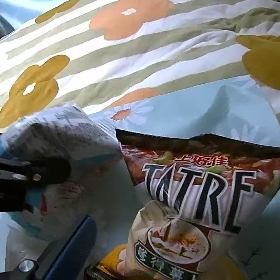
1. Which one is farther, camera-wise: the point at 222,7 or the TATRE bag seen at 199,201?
the point at 222,7
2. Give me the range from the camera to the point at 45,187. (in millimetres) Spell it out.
one hundred fifty-two millimetres
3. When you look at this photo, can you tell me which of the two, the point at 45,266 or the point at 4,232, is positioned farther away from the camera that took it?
the point at 4,232
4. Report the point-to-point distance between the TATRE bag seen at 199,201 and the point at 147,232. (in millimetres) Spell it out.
thirty millimetres
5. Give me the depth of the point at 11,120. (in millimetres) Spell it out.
six hundred nineteen millimetres
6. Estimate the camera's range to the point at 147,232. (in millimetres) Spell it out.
one hundred two millimetres
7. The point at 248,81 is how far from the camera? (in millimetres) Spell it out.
two hundred two millimetres
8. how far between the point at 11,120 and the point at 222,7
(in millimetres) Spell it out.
seven hundred twenty-three millimetres
